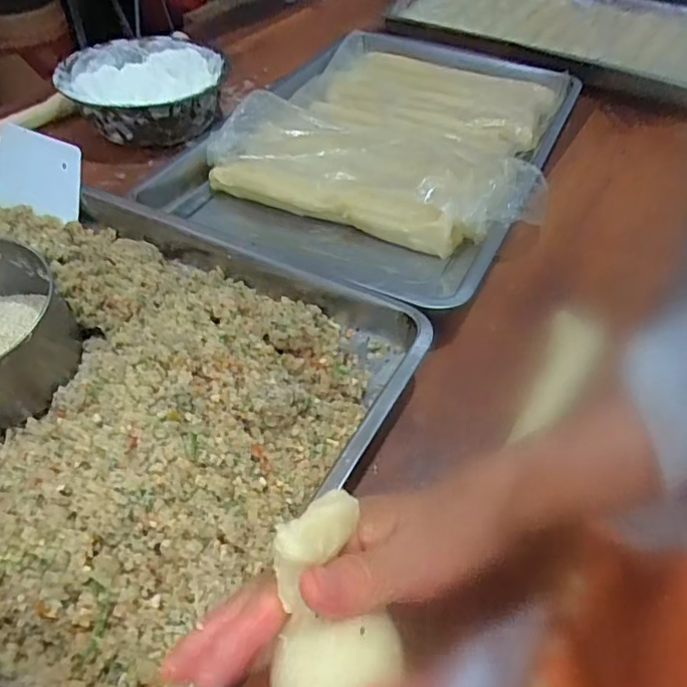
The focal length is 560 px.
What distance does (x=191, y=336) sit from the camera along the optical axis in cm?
43.8

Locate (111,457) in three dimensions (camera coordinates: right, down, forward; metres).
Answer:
(-0.160, 0.079, 0.386)

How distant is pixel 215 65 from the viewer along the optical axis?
83.3 cm

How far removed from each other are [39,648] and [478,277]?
44.4 centimetres

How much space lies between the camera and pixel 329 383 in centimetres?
46.2

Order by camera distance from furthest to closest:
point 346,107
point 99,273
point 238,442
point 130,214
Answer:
point 346,107, point 130,214, point 99,273, point 238,442

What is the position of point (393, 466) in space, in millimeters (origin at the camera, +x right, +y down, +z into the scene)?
(39, 97, 440)

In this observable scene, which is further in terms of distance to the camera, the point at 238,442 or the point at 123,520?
the point at 238,442

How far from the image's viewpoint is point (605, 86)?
0.856 meters

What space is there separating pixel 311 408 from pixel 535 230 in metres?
0.341

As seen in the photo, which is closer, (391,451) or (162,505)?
(162,505)

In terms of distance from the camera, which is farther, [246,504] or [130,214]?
[130,214]

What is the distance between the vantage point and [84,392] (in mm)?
421

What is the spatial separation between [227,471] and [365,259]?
0.299 metres

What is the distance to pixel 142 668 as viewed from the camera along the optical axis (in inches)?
12.97

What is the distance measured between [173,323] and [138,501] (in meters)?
0.149

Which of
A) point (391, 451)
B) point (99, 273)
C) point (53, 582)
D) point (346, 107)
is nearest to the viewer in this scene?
point (53, 582)

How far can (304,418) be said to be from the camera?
0.431 meters

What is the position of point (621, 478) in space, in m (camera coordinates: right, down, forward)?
(0.170, 0.083, 0.343)

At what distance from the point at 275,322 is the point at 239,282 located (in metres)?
0.101

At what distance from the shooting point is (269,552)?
36.3cm

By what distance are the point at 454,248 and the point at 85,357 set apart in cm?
38.1

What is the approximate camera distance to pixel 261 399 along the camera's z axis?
41.5 cm
